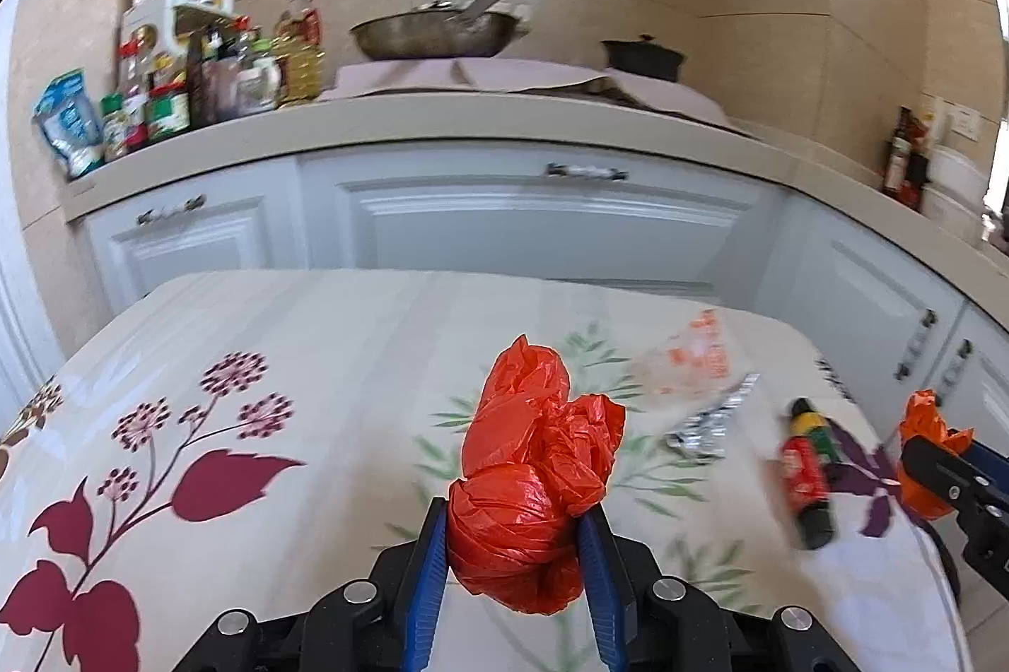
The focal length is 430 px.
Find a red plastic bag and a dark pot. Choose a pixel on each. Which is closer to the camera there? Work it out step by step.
Red plastic bag: pixel (536, 458), depth ≈ 11.1 cm
Dark pot: pixel (646, 59), depth ≈ 64.1 cm
Compare the depths: 11.1 < 64.1
Closer: red plastic bag
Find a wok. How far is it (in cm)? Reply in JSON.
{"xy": [410, 37], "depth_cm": 51.6}
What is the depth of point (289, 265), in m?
0.540
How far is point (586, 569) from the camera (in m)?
0.098
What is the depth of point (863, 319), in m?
0.516
